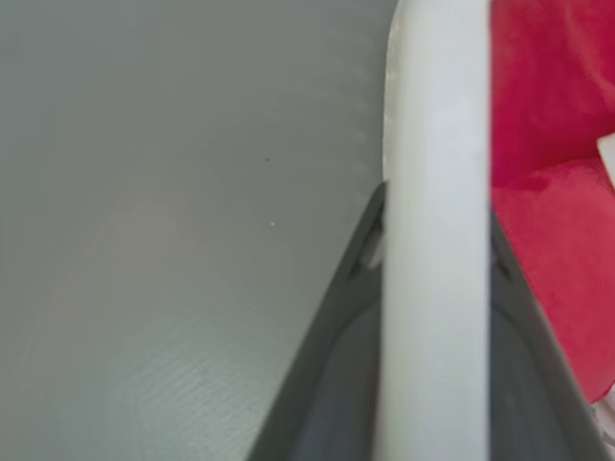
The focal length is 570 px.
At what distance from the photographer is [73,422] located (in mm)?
239

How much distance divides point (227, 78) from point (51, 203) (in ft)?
0.254

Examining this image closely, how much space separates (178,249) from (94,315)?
3.9cm

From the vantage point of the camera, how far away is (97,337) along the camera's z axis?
23.2cm

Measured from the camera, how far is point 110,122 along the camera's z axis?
0.217 metres

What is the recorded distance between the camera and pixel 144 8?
212mm

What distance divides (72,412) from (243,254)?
8.7cm

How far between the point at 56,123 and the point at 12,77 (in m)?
0.022

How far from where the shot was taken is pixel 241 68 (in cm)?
21.7

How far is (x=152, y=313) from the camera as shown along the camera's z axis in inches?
9.07

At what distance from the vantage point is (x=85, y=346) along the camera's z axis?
233 mm

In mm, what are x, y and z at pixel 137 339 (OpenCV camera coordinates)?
(-63, 40, 233)

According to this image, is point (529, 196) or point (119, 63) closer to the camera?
point (529, 196)

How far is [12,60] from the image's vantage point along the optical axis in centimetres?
21.4

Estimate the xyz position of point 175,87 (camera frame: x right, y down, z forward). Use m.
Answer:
(-0.048, -0.053, 0.216)

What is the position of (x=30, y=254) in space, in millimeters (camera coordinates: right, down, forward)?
(-99, 8, 226)

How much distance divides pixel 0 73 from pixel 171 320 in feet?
0.353

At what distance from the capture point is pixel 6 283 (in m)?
0.228

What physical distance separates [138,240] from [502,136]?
138mm
